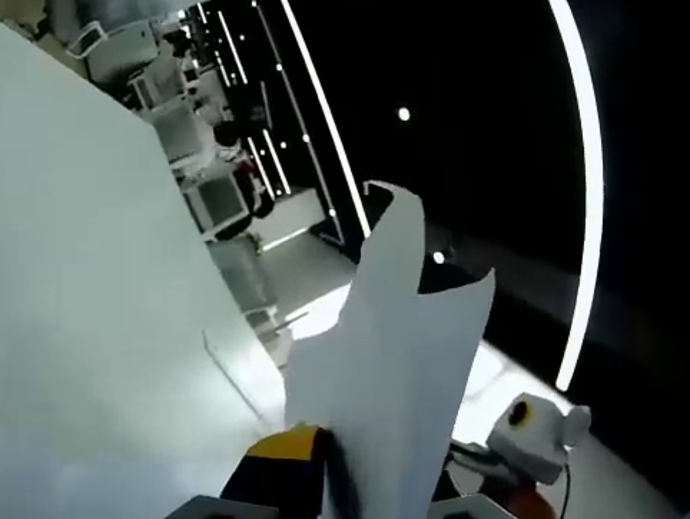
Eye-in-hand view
> Which one's nearer, the spot at (465, 419) or the spot at (218, 314)?
the spot at (218, 314)
> Measure how far the spot at (241, 205) and the spot at (218, 314) are from each other. In cm, please.
Estimated: 173 centimetres.
> How far away from the viewer does the spot at (566, 436) sit? In cm, please.
Approximately 17 centimetres.
> Need depth of the spot at (241, 205) from the camera. In cm, please.
That's 218 centimetres.
